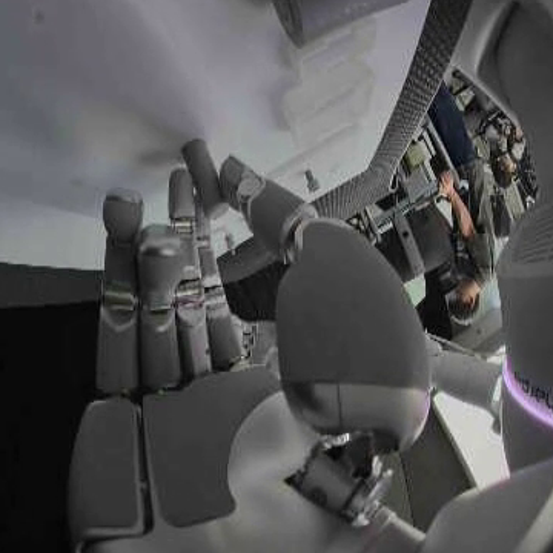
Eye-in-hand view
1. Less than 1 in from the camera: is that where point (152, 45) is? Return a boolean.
False
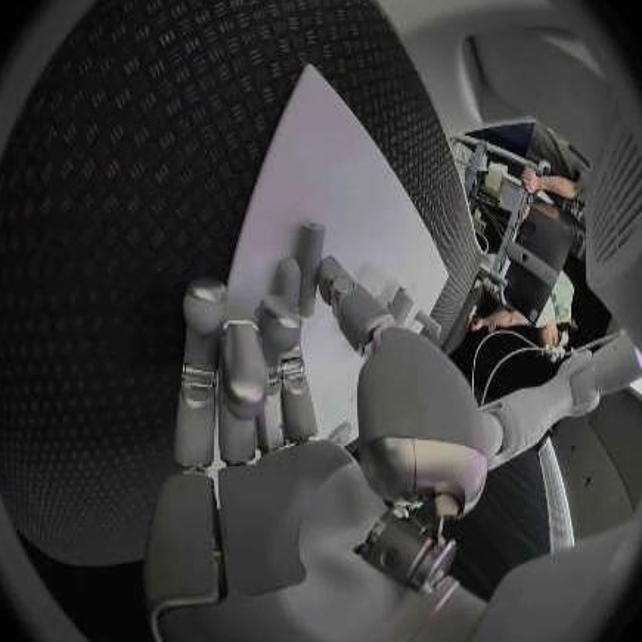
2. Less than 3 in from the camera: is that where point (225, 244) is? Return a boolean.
False
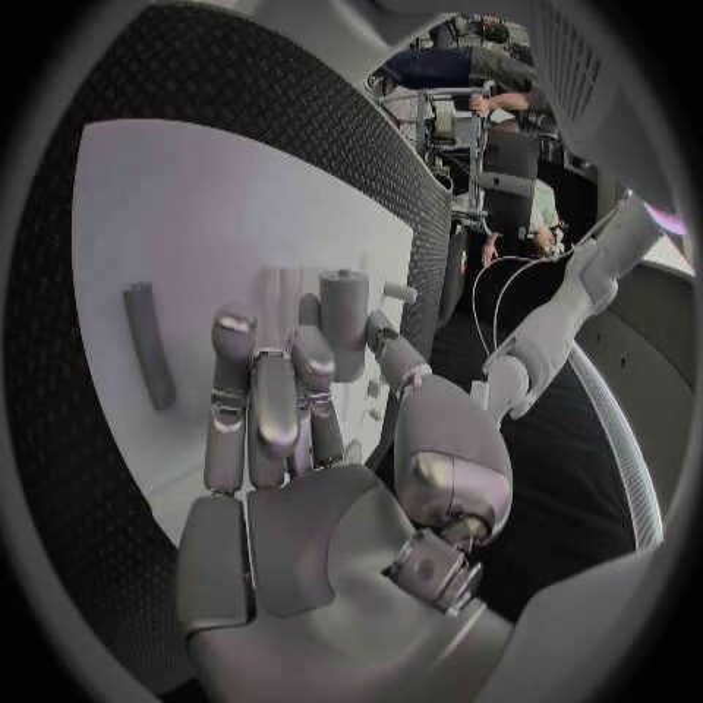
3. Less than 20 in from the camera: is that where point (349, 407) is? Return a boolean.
True
